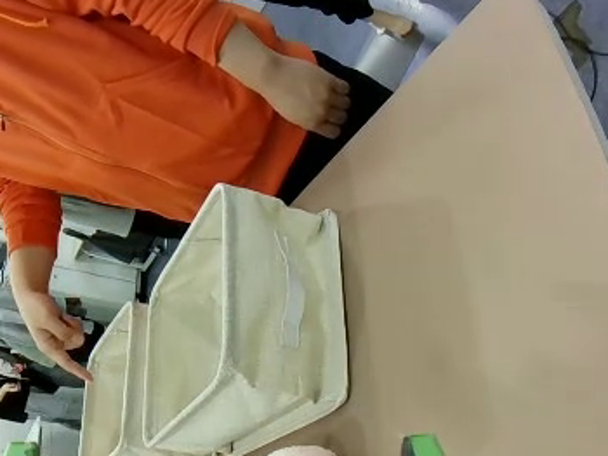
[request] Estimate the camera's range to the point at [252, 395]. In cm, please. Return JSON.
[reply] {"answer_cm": 54.7}
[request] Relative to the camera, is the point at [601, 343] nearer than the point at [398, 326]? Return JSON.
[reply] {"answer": true}
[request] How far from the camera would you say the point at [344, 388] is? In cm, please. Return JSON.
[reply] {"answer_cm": 56.8}
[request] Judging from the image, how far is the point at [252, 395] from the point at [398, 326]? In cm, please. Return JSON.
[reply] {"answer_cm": 14.4}
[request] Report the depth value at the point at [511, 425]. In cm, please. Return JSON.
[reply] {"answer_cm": 40.2}
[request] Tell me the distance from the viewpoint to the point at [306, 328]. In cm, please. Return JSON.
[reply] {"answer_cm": 58.9}
